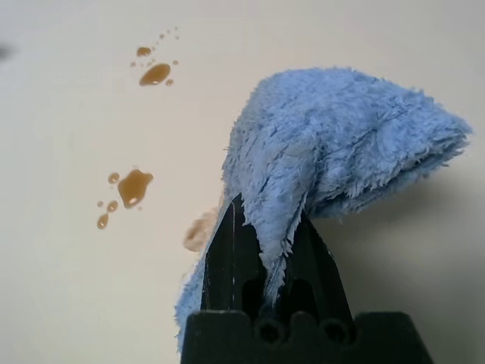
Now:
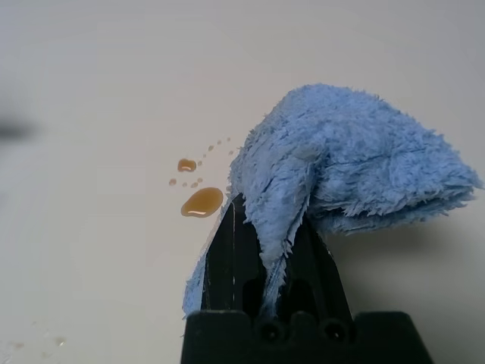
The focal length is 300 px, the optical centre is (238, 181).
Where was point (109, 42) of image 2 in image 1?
out of view
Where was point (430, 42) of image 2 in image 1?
out of view
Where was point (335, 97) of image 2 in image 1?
moved
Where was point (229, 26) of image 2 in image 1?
out of view
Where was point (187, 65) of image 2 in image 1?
out of view
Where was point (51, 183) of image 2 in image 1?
[32, 92]
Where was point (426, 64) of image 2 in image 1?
out of view
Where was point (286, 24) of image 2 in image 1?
out of view
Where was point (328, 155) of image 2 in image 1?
moved
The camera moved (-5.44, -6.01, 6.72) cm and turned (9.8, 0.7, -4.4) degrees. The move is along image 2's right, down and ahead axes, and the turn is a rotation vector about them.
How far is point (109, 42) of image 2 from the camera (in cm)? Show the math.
Same point in image 1: out of view, so can't triangulate
Depth ≈ 40.0 cm
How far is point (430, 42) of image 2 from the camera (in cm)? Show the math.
Same point in image 1: out of view, so can't triangulate
Depth ≈ 25.5 cm
